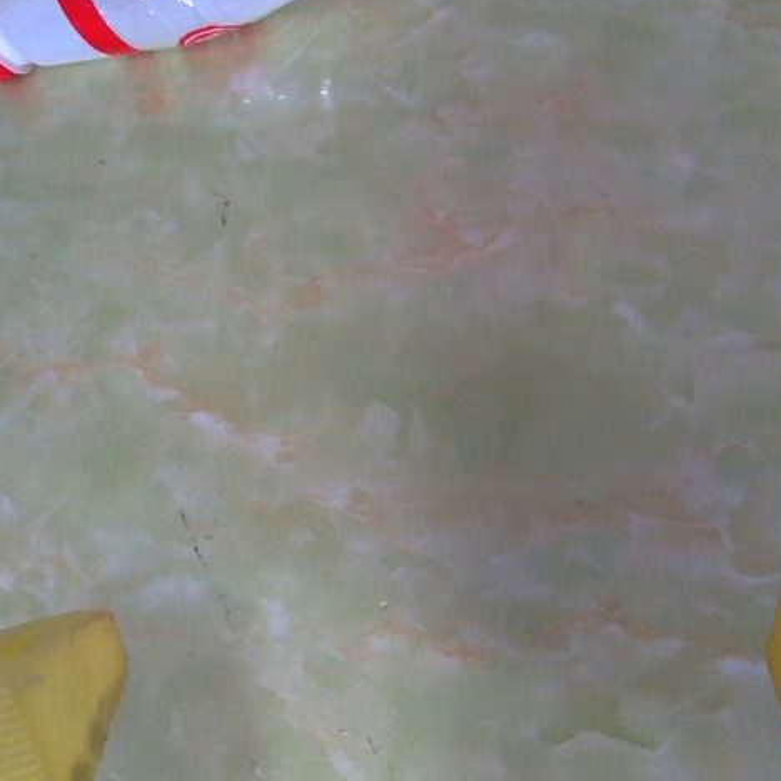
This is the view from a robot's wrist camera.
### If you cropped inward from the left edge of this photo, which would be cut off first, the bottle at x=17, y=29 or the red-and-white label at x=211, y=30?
The bottle.

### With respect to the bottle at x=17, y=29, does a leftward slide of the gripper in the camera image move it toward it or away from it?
Toward it.

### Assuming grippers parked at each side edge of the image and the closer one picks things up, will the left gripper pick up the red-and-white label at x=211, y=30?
Yes.

